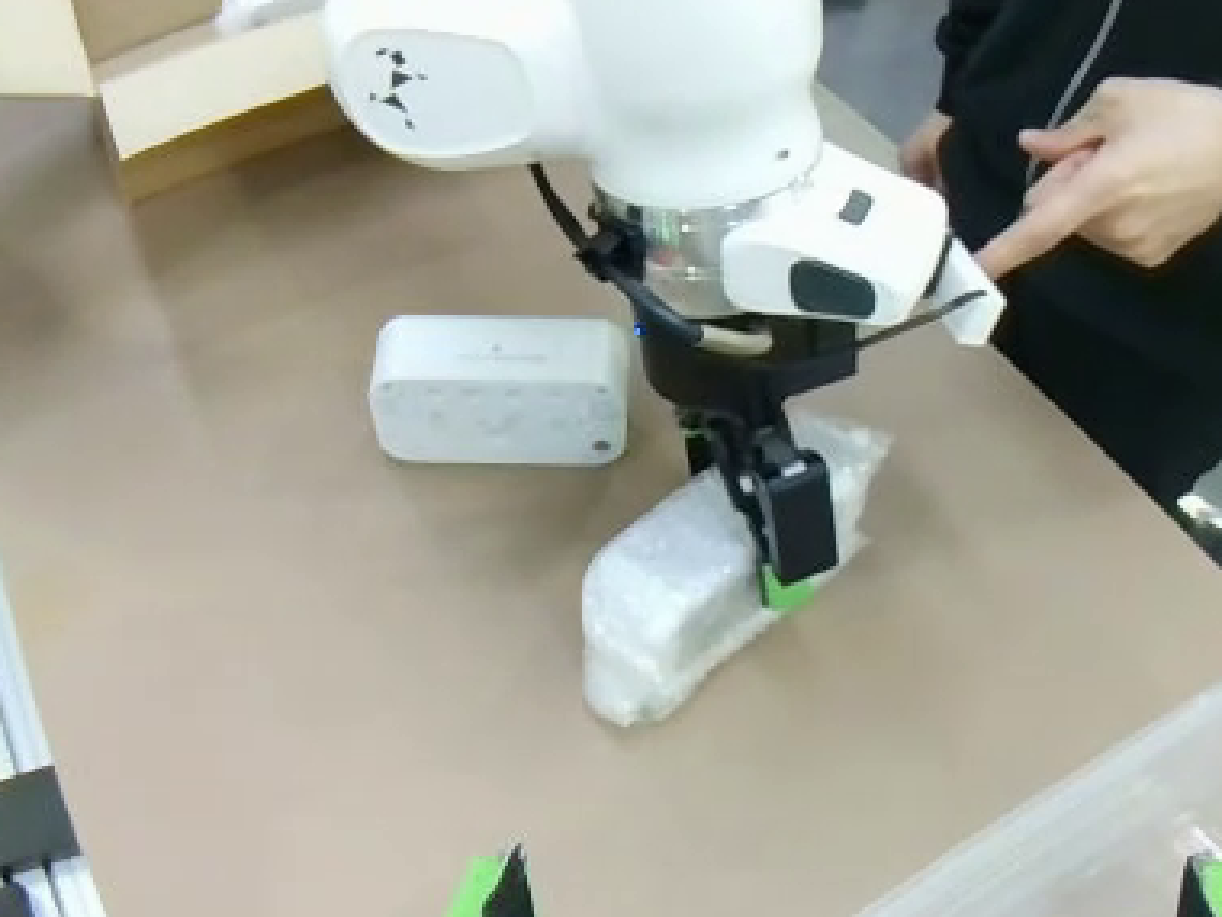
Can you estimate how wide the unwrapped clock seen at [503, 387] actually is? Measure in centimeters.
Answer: About 8.0 cm, judging by the image.
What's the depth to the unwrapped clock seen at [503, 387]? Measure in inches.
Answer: It's about 22.8 in away.
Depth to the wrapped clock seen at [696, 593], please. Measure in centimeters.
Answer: 50.1 cm from the camera.
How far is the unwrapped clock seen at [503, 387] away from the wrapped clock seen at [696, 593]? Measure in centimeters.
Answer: My estimate is 16.5 cm.
